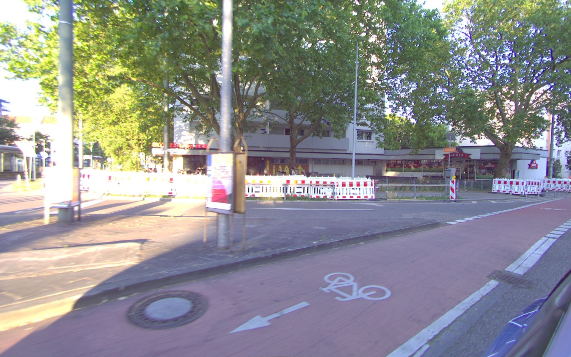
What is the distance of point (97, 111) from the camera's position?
1387 inches

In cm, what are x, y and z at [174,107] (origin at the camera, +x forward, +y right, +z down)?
(1937, -705, -428)

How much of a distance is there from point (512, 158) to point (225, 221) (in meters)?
30.5

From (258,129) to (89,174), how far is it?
2015cm

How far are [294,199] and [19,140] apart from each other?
17971mm

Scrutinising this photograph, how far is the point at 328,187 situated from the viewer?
1906 centimetres

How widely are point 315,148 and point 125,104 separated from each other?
77.2ft

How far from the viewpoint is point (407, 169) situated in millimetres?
37232

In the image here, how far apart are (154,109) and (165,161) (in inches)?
188

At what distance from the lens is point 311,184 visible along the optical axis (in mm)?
15289

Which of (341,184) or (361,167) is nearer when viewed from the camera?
(341,184)

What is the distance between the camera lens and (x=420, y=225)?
24.7 ft

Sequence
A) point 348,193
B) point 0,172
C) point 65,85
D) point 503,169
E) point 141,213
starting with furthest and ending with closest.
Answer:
point 0,172 → point 503,169 → point 348,193 → point 141,213 → point 65,85

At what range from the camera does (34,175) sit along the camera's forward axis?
126 ft

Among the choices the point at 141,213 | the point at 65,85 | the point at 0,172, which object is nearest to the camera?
the point at 65,85

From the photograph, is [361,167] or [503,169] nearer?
[503,169]

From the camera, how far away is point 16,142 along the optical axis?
59.8 feet

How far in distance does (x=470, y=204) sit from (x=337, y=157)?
23282mm

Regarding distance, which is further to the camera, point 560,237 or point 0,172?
point 0,172

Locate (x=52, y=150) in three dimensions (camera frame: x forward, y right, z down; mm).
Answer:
(32069, -24942, -2550)

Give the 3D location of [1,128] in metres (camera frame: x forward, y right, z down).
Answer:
(63.79, -60.52, -9.58)

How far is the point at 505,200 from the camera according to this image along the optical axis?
1645cm

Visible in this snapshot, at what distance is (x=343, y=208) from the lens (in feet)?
37.1
